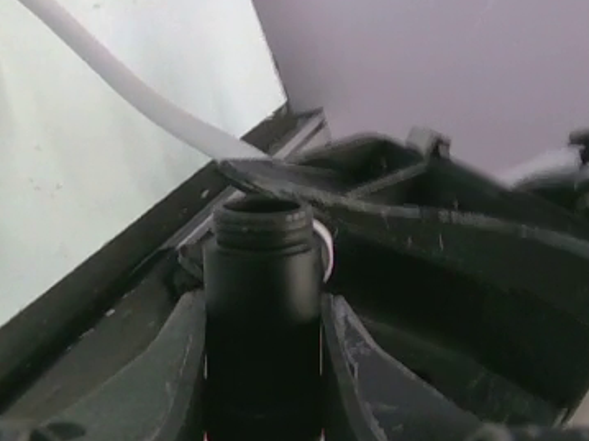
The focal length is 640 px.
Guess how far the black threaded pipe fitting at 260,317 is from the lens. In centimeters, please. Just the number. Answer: 12.3
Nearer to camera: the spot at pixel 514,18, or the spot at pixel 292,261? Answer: spot at pixel 292,261
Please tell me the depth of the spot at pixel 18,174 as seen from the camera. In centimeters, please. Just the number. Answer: 41.8
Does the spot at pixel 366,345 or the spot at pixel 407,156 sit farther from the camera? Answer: spot at pixel 407,156
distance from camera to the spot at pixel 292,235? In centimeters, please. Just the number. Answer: 12.5
